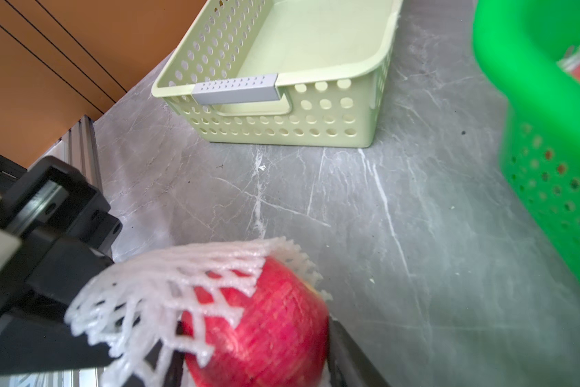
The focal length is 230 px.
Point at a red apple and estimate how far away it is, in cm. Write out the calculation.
Location: (255, 333)
Edges: (211, 316), (319, 378)
Size in pixels = sqrt((319 - 211)^2 + (378 - 316)^2) = 125 px
Real size ≈ 4.2 cm
Distance from the camera = focal length * real size / size in pixels = 230 * 4.2 / 125 = 7.7 cm
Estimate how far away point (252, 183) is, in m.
0.23
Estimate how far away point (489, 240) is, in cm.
13.9
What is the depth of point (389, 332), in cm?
13.9
